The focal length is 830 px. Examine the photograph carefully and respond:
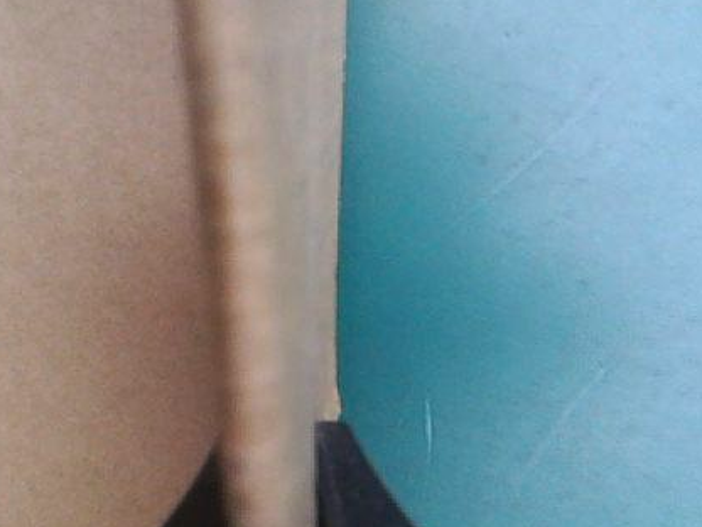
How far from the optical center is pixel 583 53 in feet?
0.526

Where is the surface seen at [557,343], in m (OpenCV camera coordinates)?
(0.041, 0.016, 0.172)

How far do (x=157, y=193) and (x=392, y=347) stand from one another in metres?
0.058

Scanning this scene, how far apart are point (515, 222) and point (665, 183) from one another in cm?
2.8

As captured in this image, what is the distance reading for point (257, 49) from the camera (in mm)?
158

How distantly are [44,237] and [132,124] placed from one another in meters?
0.030

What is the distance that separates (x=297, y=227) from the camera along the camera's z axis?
0.166 metres

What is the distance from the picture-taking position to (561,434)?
0.176 metres

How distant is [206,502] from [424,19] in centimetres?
10.5

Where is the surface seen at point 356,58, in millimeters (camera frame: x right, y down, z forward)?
(1, -40, 164)

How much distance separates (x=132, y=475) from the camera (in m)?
0.176

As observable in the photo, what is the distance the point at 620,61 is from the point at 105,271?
107 millimetres

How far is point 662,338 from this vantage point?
6.71 inches

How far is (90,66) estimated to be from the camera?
0.156 metres

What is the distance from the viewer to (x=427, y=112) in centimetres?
16.5

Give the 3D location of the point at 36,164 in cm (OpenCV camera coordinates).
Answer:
(-6.2, -2.0, 16.1)

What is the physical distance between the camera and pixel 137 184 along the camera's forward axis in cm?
16.2
